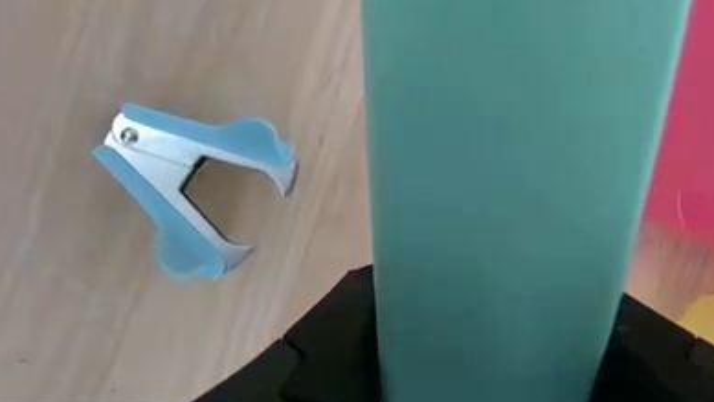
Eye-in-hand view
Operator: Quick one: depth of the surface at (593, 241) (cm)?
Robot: 6.1
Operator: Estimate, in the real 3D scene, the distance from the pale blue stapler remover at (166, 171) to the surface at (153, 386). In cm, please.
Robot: 7.3
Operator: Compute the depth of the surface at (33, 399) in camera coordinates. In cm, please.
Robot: 18.9
